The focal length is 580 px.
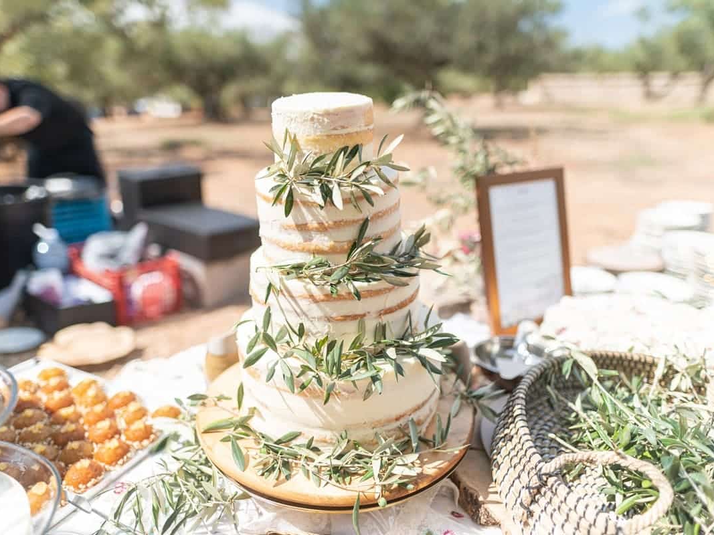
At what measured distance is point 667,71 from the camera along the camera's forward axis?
33.9m

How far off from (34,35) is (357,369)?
1299 cm

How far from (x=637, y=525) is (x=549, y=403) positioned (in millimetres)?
694

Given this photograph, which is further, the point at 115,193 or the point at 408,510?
the point at 115,193

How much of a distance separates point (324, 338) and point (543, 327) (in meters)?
1.02

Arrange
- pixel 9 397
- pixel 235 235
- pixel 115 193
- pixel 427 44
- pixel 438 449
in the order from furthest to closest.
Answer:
pixel 427 44, pixel 115 193, pixel 235 235, pixel 438 449, pixel 9 397

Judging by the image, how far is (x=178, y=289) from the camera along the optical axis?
4987 millimetres

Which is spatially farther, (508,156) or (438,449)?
(508,156)

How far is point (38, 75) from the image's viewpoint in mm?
12652

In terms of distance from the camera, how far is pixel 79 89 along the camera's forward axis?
14840mm

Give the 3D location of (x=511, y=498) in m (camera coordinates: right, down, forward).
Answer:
(0.36, 0.55, 1.37)

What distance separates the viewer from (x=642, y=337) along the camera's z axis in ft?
6.31

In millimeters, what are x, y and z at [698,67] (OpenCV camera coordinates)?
(15802, -9249, 26852)

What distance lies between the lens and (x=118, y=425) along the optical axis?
1944 mm

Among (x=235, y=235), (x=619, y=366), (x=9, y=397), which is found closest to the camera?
(x=9, y=397)

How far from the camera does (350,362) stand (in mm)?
1420

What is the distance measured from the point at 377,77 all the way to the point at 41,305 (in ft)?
51.4

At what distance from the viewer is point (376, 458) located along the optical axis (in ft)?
4.61

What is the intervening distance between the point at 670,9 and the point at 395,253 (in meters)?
24.9

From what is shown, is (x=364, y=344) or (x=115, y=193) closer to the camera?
(x=364, y=344)

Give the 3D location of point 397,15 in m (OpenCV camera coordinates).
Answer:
(1.20, -7.50, 17.27)

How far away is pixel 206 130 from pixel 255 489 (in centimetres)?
2261

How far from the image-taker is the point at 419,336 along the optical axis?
4.86 feet
